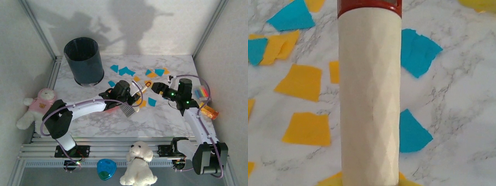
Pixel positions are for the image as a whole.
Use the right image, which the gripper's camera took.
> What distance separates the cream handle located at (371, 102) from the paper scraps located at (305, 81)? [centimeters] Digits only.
26.5
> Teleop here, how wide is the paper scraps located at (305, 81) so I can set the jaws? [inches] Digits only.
2.2
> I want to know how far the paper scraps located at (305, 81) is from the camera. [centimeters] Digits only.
31.3
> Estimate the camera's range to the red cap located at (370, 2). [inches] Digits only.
2.6
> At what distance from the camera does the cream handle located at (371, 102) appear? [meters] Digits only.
0.070
